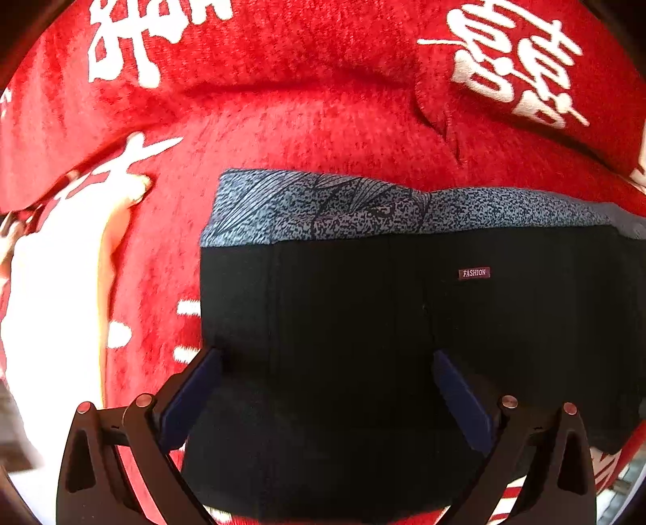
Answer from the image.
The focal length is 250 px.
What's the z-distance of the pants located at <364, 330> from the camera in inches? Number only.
4.2
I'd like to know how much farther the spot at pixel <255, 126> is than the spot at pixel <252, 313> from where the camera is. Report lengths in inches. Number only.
2.8
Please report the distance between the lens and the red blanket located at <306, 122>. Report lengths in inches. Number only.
7.0
